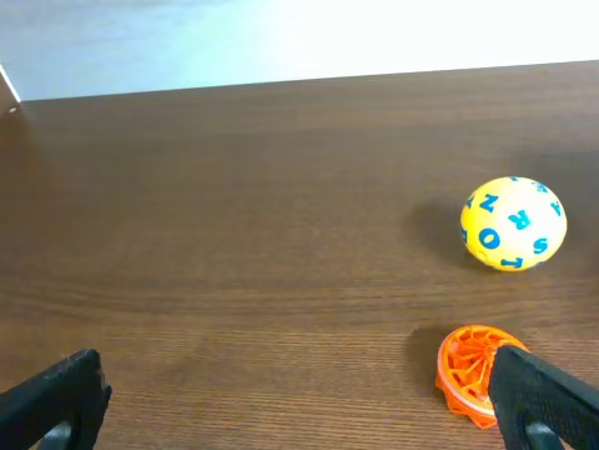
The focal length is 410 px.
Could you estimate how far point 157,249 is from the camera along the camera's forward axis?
13.94 inches

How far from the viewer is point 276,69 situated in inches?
23.33

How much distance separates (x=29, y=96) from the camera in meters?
0.66

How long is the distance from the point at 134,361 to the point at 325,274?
0.479ft

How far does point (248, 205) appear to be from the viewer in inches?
15.17

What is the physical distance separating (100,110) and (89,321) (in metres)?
0.41

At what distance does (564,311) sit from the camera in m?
0.26

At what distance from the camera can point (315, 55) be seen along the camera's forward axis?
573 millimetres

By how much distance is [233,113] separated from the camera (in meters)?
0.54

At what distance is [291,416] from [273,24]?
499 millimetres

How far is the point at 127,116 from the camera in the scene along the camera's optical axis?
569 mm

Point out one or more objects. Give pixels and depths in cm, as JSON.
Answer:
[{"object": "orange toy", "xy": [474, 370], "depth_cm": 21.4}, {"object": "yellow ball", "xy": [513, 223], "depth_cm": 25.4}]

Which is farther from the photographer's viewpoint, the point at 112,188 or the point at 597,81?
the point at 597,81

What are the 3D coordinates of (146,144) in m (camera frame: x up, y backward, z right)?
(0.099, -0.501, -0.189)

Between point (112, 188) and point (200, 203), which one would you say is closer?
point (200, 203)

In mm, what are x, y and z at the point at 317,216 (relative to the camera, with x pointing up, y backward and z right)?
(7, -361, 16)

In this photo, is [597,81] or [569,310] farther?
[597,81]

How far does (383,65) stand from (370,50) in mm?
29
